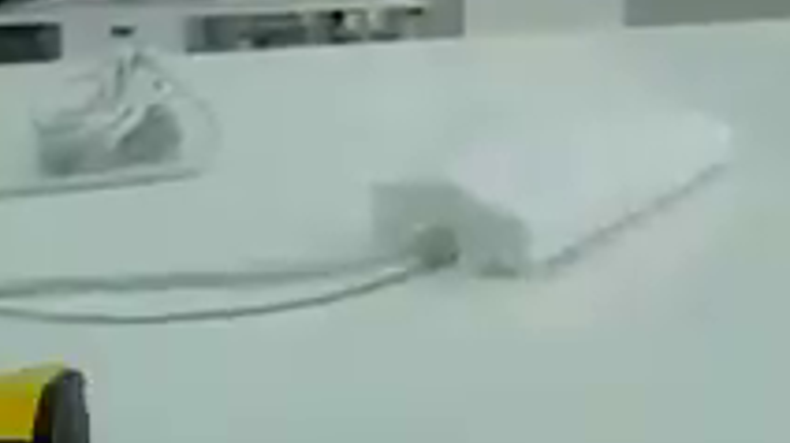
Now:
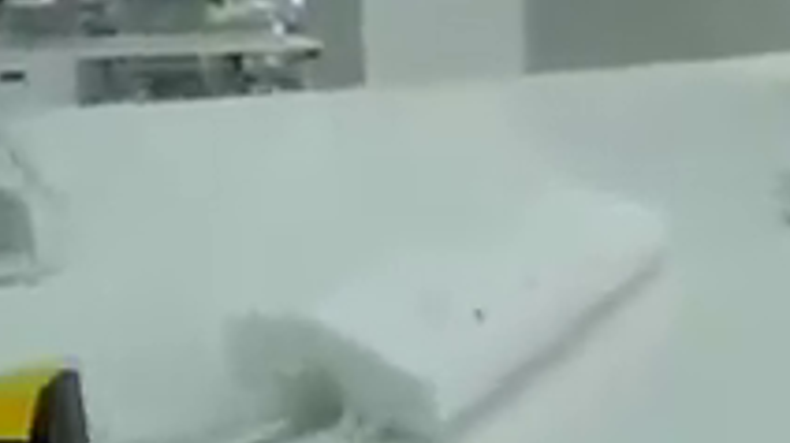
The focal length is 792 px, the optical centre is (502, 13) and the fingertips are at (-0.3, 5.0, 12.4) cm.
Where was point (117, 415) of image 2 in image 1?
[281, 249]
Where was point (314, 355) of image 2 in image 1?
[439, 214]
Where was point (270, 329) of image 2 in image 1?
[409, 191]
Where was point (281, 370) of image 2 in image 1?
[412, 225]
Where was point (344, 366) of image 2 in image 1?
[461, 223]
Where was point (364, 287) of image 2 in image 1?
[479, 161]
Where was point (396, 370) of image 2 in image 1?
[503, 220]
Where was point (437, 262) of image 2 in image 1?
[532, 152]
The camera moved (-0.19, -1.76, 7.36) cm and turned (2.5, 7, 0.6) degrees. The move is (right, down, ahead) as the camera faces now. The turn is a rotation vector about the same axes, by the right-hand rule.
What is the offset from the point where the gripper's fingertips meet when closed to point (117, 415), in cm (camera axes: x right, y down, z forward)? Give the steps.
Match in image 1: (281, 249)
Lens distortion: too large to triangulate
Depth ≈ 22.1 cm
Right of the camera ≈ -13.1 cm
Down from the camera ≈ 13.7 cm
Offset = (right, down, depth) - fingertips = (-13.1, 13.7, 22.1) - (-0.3, 5.0, 12.4) = (-12.8, 8.7, 9.7) cm
Between the fingers? no
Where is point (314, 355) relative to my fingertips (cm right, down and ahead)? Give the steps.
Match in image 1: (439, 214)
Lens distortion: too large to triangulate
Depth ≈ 24.3 cm
Right of the camera ≈ -6.3 cm
Down from the camera ≈ 11.5 cm
Offset = (right, down, depth) - fingertips = (-6.3, 11.5, 24.3) - (-0.3, 5.0, 12.4) = (-6.0, 6.5, 11.9) cm
Between the fingers? no
